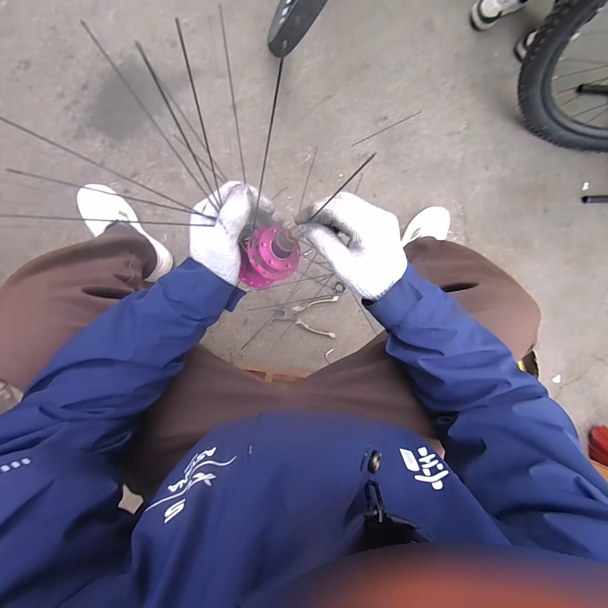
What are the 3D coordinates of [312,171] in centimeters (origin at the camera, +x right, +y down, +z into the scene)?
(2.5, -38.9, 88.5)

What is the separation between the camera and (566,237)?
100.3 centimetres

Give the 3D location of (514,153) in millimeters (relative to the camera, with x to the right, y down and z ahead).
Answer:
(699, -498, 1000)

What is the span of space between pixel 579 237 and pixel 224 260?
1.226 metres

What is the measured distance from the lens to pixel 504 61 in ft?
3.233

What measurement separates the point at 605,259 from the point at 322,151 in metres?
1.016

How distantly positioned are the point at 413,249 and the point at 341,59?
63.3 centimetres

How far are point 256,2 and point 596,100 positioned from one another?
1152mm

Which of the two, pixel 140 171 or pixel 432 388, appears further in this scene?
pixel 140 171

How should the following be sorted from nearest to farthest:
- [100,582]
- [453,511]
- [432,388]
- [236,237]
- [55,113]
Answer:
[100,582], [453,511], [236,237], [432,388], [55,113]

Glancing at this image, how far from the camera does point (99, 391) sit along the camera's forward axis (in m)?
0.304

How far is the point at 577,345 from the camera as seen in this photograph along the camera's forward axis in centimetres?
100.2

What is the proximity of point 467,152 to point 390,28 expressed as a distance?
45.8cm

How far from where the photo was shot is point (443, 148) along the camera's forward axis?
0.953 m

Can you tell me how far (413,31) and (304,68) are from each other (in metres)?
0.399

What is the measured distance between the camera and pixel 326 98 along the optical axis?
2.933 ft

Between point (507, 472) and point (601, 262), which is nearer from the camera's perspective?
point (507, 472)

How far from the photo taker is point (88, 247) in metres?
0.503

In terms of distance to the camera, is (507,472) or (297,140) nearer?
(507,472)

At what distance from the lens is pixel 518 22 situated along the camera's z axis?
978 mm

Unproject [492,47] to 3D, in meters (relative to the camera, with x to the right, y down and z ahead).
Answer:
(0.622, -0.843, 0.990)

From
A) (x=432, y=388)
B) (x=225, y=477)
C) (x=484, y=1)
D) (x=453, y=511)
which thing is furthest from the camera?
(x=484, y=1)

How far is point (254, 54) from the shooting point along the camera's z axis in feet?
2.797
